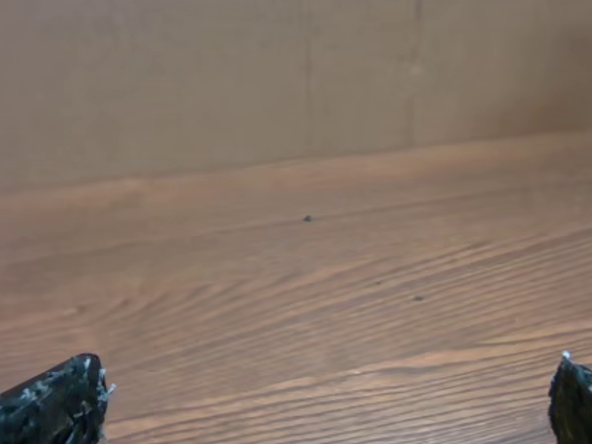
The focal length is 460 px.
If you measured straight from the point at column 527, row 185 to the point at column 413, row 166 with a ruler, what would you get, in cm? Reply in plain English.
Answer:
The distance from the point at column 527, row 185 to the point at column 413, row 166 is 14.4 cm.
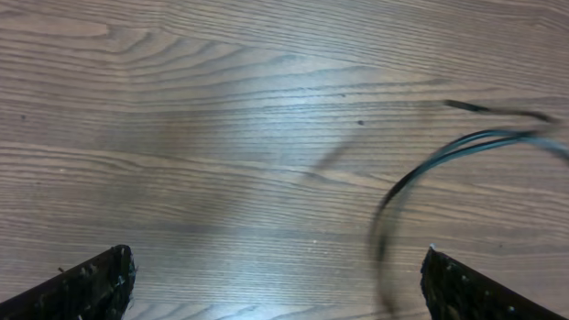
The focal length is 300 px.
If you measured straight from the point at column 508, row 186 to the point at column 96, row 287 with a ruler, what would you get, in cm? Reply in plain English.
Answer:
The distance from the point at column 508, row 186 to the point at column 96, row 287 is 45.1 cm.
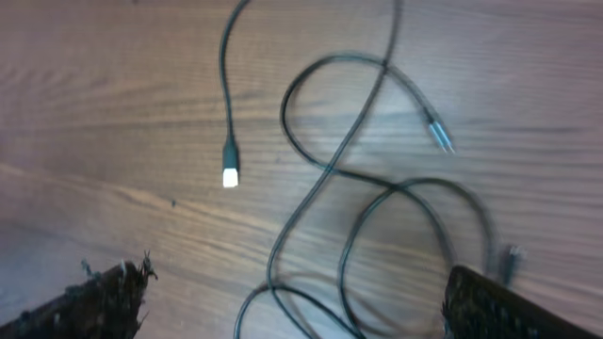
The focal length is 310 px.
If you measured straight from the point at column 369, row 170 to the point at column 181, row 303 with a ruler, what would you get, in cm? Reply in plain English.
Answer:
The distance from the point at column 369, row 170 to the point at column 181, row 303 is 24.3 cm.
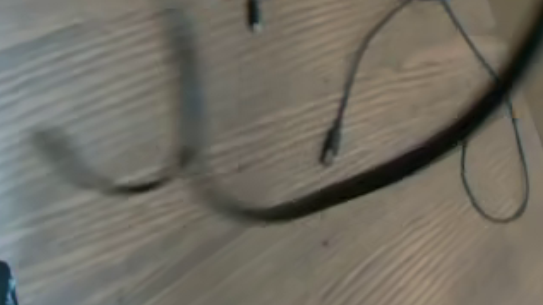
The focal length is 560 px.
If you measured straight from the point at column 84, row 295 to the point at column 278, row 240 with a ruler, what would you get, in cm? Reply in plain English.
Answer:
The distance from the point at column 84, row 295 to the point at column 278, row 240 is 16.9 cm.
